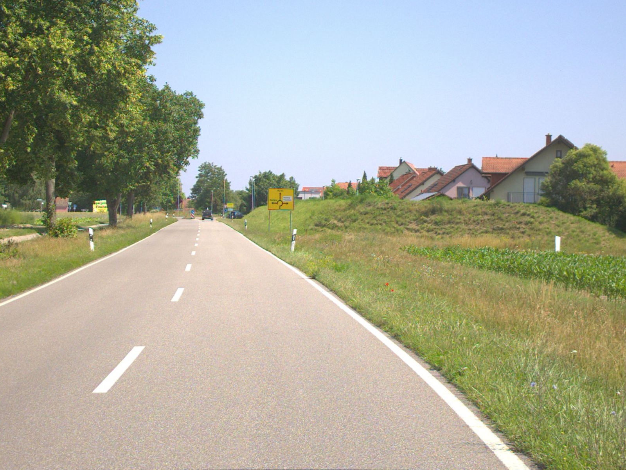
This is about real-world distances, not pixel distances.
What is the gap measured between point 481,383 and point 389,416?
4.58 ft

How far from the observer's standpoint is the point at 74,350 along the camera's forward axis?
1503cm

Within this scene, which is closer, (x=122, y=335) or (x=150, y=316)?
(x=122, y=335)

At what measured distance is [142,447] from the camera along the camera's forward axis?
28.8 feet

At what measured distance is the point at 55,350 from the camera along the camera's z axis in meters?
15.0

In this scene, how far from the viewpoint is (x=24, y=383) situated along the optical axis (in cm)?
1212

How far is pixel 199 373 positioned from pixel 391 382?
1931 mm

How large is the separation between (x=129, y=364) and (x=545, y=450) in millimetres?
6220

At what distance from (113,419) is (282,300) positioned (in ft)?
44.3

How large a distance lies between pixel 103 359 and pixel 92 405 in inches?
139

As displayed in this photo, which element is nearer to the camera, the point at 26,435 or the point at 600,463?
the point at 600,463

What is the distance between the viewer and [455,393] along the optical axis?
450 inches

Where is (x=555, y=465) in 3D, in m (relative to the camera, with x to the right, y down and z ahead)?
(1.41, 1.33, 7.82)

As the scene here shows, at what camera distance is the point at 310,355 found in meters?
14.5

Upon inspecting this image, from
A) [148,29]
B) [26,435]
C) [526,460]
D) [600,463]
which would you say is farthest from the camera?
[148,29]

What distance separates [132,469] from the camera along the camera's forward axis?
8023 mm

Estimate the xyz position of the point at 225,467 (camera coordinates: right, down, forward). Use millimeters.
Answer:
(-520, 1384, 8025)

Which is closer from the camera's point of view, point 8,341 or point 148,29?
point 8,341

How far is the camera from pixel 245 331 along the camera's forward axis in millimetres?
17298

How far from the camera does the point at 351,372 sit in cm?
1291

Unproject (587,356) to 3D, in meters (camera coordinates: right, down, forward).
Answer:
(2.77, 1.22, 13.61)

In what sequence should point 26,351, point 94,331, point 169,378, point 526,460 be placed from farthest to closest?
point 94,331
point 26,351
point 169,378
point 526,460

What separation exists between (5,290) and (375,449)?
641 inches
